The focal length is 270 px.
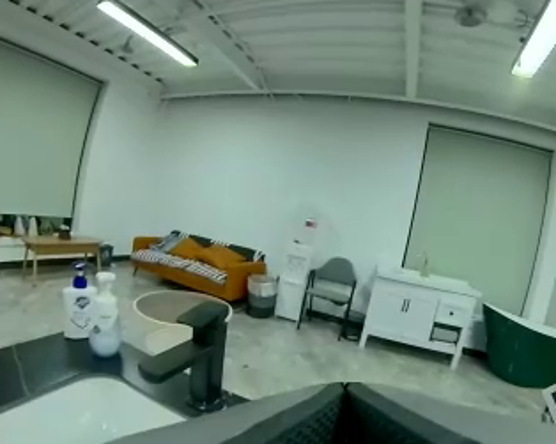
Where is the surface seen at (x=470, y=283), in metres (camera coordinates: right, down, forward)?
(2.221, 0.696, 2.552)

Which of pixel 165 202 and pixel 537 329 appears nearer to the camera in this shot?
pixel 537 329

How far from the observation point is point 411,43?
1873mm

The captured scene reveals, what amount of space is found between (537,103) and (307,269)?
3239 mm

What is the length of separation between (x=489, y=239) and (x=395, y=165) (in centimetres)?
144.0

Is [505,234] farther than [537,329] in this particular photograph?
Yes

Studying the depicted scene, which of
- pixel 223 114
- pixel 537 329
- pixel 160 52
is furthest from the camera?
pixel 223 114

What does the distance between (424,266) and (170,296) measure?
2505mm

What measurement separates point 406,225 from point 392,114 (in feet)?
4.55

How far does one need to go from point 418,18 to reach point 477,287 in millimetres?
2827

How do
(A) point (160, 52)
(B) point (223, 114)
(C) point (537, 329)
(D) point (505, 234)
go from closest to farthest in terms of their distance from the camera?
(C) point (537, 329) < (D) point (505, 234) < (A) point (160, 52) < (B) point (223, 114)

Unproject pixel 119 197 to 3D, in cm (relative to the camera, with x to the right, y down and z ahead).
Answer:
(-254.8, -43.1, 422.4)

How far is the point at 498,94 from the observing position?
2220 mm

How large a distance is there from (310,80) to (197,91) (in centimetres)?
185.8

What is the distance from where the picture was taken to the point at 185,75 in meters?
3.97

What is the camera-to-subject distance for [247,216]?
3.70 meters

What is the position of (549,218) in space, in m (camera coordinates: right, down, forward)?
(3.049, -0.142, 2.103)

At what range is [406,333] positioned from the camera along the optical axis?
2256 millimetres

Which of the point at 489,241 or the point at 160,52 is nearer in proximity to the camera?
the point at 489,241

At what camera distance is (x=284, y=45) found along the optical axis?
2.75 metres

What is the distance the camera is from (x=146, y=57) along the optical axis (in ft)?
11.63

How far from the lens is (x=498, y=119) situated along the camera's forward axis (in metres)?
2.44

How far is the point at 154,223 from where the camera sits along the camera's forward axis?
14.516 ft
